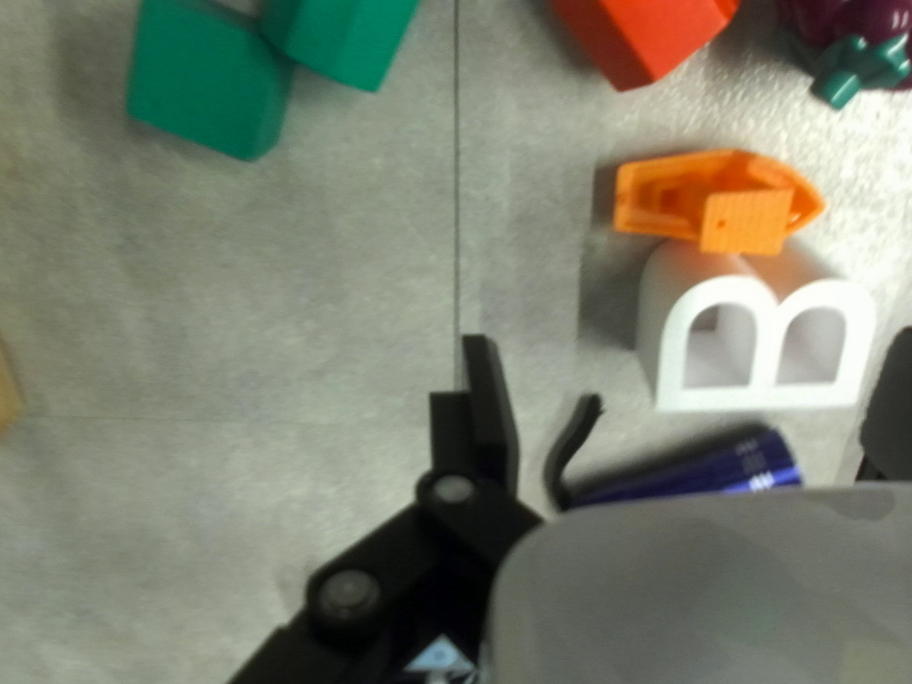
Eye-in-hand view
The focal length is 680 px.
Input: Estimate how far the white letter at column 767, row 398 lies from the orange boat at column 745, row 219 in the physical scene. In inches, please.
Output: Approx. 2.5 in.
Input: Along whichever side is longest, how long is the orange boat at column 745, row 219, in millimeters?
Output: Approx. 66 mm.
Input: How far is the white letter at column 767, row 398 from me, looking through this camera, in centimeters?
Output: Approx. 23.0 cm.
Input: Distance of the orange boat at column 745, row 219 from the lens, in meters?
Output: Approx. 0.205 m.
